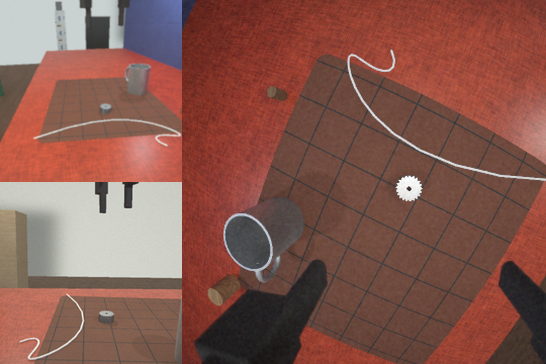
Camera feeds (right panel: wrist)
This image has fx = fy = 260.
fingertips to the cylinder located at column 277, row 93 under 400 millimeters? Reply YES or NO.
YES
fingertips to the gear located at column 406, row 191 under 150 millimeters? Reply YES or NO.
NO
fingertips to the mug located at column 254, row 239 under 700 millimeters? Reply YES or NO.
YES
